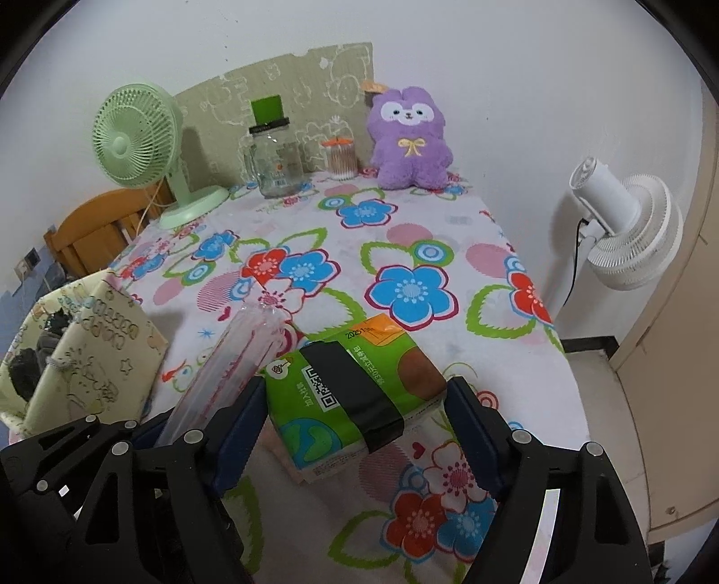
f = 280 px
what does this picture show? a robot gripper at a green package over a table covered in a floral cloth, with fans and a purple plush toy in the background.
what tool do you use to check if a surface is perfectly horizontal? a spirit level
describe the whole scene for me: a black gripper is reaching over a table with a colourful flowered cloth, with a green package with a black band between its jaws. at the back of the table there's a green fan, a glass jar with a green top, a small container of sticks and a purple plush toy. a white fan stands off to the right, and a cream-coloured bin sits on the left.
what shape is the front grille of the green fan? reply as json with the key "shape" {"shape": "round"}
From this vantage point, how far off is the purple plush toy @ column 411, row 139? I need it in centimetres. No need to be exact. Digits only. 38
Depth of point column 436, row 328 from the viewer? I need it in centimetres. No need to be exact. Digits only. 21
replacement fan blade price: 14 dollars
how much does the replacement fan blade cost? 14 dollars
